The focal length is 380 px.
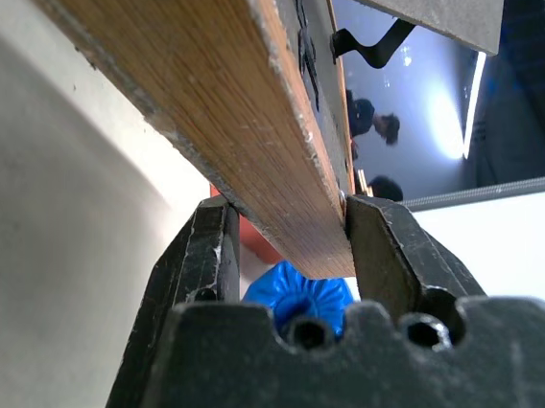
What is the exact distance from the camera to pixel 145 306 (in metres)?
0.068

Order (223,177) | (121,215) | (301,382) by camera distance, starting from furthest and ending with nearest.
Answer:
(121,215), (223,177), (301,382)

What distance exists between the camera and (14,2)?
0.534 feet

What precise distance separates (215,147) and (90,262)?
0.448ft

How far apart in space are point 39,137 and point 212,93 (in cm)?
13.6

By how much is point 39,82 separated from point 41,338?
0.112 meters

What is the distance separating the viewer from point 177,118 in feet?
0.213

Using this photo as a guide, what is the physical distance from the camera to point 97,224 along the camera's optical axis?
18.9 centimetres

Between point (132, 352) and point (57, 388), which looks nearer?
point (132, 352)

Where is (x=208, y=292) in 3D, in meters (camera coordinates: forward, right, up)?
(0.067, -0.011, -0.016)

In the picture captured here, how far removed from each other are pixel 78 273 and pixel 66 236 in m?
0.017

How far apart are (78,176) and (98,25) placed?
0.472 feet

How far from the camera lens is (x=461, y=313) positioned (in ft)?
0.201

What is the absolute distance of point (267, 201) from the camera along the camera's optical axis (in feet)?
0.285

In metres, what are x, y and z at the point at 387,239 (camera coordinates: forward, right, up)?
(0.077, 0.023, -0.007)

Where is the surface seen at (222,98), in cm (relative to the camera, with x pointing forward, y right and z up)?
(6.3, -0.8, 1.8)

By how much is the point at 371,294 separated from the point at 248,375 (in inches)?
1.72

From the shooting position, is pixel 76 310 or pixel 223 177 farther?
pixel 76 310

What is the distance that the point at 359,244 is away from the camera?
9.8cm

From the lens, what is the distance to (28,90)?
160 millimetres

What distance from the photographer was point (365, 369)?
5.2cm

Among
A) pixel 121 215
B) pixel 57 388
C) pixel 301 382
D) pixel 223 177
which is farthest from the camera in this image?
pixel 121 215

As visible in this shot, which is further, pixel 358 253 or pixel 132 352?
pixel 358 253
